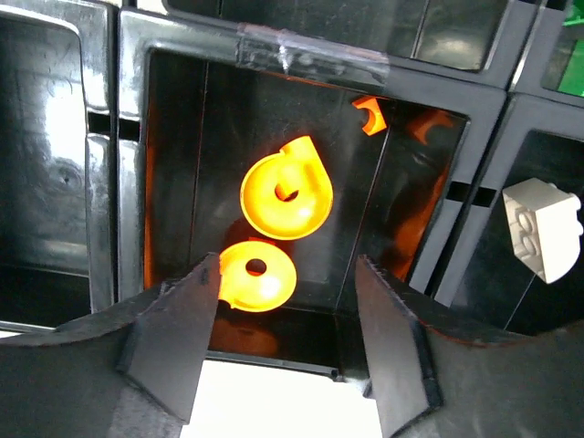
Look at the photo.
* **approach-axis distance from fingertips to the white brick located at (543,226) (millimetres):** 31
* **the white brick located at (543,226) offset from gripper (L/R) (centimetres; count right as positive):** +12.9
